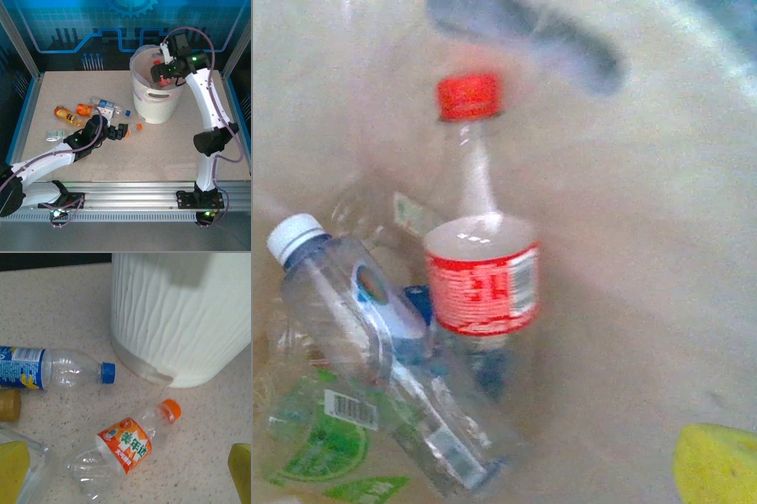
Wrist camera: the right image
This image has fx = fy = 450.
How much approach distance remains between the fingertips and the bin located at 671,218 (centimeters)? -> 11.3
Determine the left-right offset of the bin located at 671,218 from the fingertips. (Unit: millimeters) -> 95 right
